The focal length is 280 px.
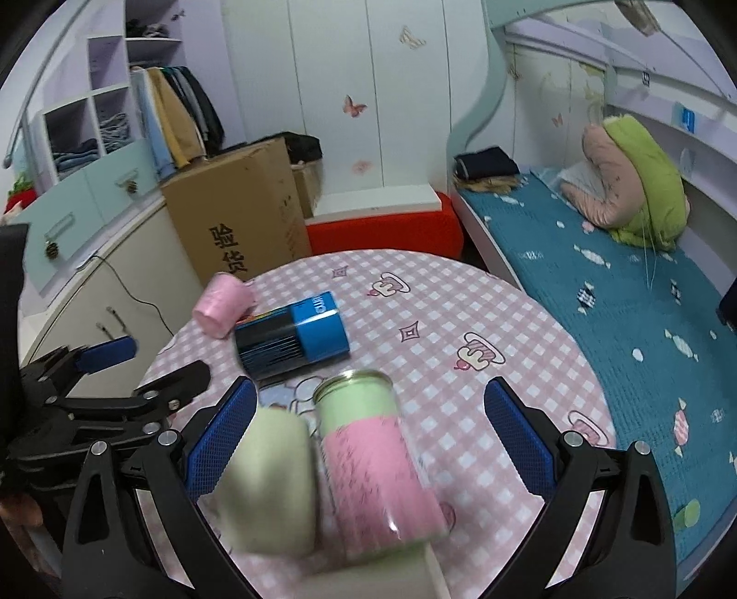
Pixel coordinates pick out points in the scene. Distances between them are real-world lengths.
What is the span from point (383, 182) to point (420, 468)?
1591 mm

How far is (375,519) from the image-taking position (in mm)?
123

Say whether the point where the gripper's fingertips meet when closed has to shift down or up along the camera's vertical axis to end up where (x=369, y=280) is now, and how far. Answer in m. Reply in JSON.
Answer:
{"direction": "up", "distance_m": 0.063}

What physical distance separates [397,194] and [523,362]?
132.7 centimetres

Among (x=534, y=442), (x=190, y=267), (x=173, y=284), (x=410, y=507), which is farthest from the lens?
(x=190, y=267)

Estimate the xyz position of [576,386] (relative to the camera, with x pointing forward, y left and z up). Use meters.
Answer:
(0.221, -0.211, -0.088)

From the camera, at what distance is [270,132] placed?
1.308 m

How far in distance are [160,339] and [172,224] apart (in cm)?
45.6

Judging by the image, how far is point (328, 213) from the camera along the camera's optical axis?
4.420ft

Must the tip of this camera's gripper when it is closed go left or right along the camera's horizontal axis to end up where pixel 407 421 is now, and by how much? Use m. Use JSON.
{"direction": "right", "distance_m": 0.033}

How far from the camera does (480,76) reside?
109.1 centimetres

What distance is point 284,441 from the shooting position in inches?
6.64

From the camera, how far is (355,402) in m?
0.187

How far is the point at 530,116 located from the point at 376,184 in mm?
1049

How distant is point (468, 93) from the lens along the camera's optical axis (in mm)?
1171

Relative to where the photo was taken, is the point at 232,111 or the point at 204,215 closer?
the point at 204,215

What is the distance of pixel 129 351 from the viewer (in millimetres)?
162

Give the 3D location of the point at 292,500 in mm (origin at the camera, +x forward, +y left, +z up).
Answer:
(142, 48, -126)

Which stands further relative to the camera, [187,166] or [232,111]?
[232,111]

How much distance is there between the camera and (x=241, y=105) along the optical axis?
3.878 ft

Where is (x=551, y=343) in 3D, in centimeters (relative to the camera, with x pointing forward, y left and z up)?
(26.8, -20.4, -4.8)

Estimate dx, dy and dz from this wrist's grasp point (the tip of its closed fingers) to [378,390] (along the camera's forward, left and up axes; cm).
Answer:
(7.0, -0.6, -2.9)

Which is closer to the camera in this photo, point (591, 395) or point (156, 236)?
point (591, 395)

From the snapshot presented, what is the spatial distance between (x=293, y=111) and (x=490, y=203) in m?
1.120

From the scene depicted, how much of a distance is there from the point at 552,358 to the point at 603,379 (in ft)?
1.408

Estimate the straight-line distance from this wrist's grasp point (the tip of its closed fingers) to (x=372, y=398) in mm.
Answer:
70

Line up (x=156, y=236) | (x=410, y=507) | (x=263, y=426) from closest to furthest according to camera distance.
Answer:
(x=410, y=507) < (x=263, y=426) < (x=156, y=236)
